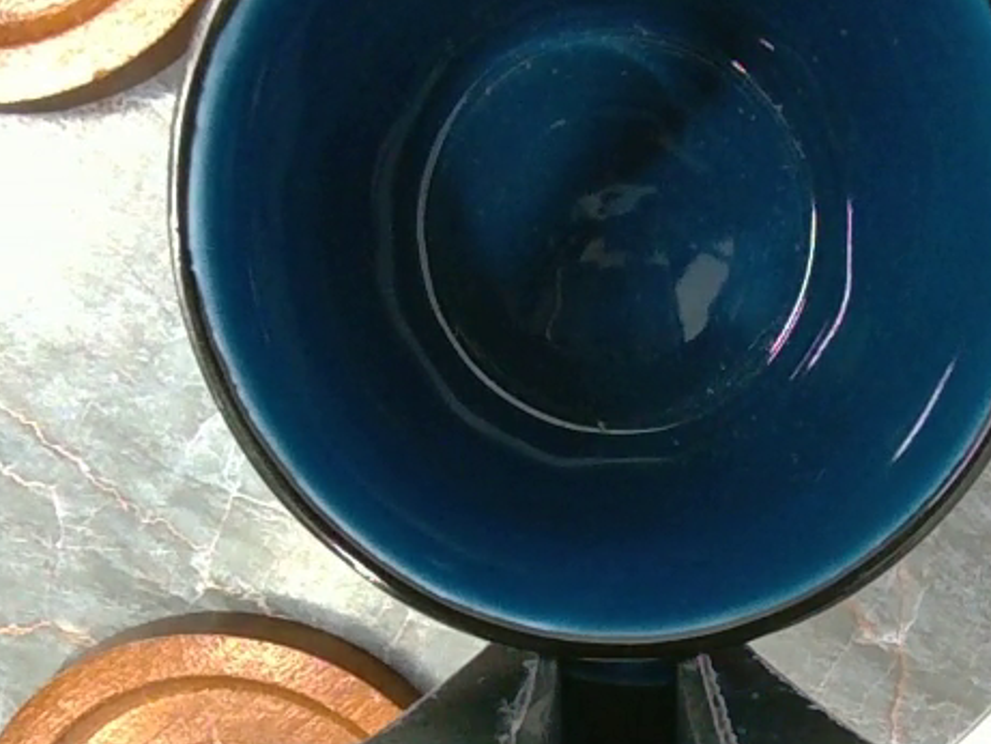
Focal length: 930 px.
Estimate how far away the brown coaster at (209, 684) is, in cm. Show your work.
Real size ≈ 7.6 cm
Edge pixels: (43, 686), (406, 683)
Size in pixels = √((406 − 43)² + (686 − 683)²) = 363 px
Depth = focal length × real size / size in pixels = 930 × 7.6 / 363 = 19.5 cm
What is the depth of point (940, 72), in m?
0.104
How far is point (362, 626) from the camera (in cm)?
20.5
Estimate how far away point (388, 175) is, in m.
0.130
